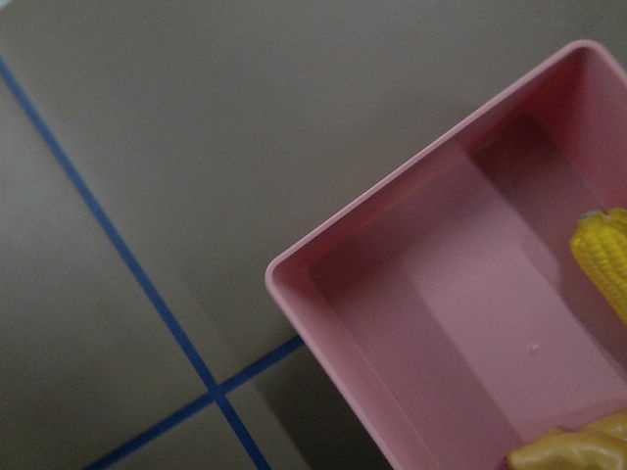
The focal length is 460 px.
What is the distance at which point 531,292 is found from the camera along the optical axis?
345 millimetres

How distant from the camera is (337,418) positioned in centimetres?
37.8

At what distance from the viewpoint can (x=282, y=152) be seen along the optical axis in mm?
389

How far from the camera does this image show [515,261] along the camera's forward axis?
347 millimetres

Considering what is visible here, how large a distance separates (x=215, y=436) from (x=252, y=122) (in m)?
0.275

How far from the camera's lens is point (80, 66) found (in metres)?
0.426

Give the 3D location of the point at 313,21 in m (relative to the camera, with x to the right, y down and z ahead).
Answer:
(-0.001, -0.183, 0.384)

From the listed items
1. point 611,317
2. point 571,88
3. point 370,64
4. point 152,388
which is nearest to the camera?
point 571,88

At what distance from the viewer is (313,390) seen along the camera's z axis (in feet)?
1.253

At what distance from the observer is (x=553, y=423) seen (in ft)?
1.117

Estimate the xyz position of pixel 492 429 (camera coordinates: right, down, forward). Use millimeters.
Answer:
(137, 147, 349)

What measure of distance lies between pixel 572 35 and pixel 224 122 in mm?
284

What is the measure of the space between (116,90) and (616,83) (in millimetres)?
392

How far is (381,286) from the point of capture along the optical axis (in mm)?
368

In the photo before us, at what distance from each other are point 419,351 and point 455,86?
21.1 centimetres

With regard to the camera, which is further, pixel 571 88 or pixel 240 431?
pixel 240 431

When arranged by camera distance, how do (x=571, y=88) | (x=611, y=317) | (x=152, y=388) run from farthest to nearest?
(x=152, y=388) > (x=611, y=317) > (x=571, y=88)

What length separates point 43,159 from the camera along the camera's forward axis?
43.3 centimetres

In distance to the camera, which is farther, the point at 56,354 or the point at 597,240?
the point at 56,354

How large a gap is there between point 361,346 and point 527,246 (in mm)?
150

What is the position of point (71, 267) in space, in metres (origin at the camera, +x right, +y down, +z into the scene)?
(-0.228, 0.028, 0.427)

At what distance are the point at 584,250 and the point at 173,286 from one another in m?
0.328

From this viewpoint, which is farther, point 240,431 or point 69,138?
point 69,138
